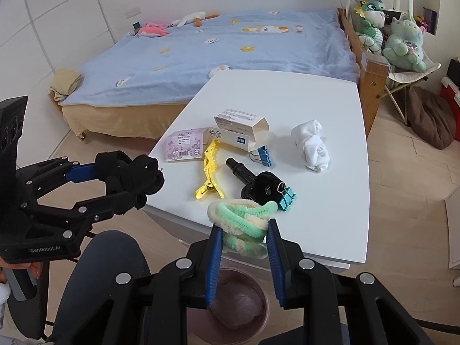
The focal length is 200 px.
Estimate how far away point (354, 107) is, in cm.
32.3
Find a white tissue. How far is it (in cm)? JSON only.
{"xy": [305, 134], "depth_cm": 25.3}
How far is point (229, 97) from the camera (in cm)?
38.4
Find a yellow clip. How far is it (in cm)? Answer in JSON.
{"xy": [209, 164], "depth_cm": 27.1}
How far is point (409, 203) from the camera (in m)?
0.655
